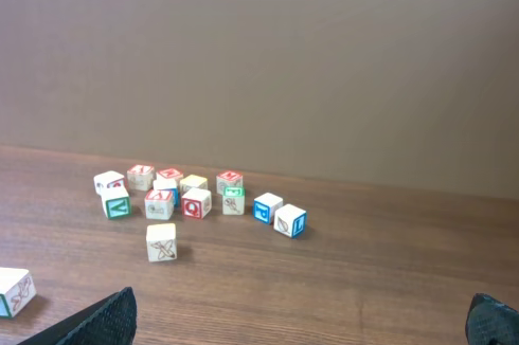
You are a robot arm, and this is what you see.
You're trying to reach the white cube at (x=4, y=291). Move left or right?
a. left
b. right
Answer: a
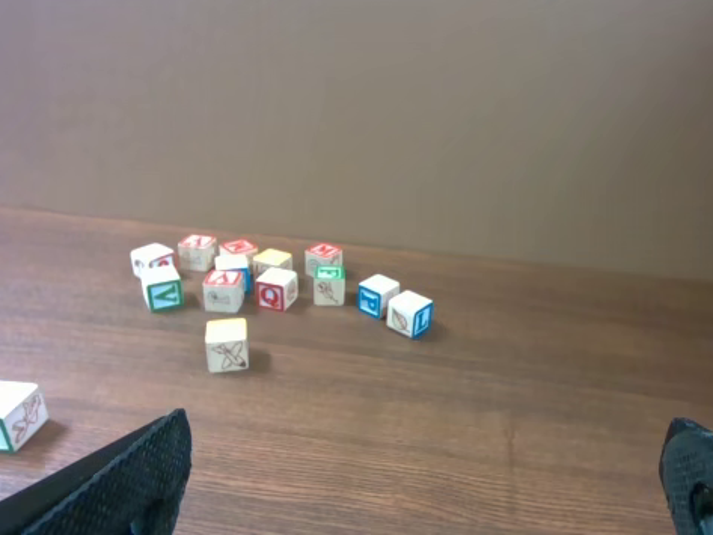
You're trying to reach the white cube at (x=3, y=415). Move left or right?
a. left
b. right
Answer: a
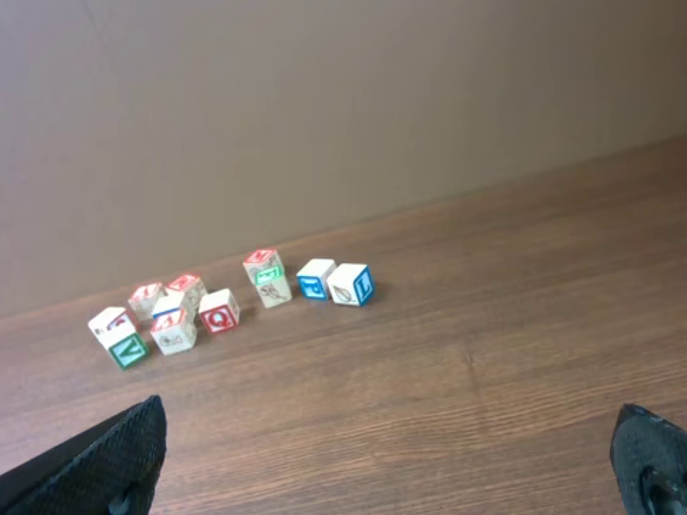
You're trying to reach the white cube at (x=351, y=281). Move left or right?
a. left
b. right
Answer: a
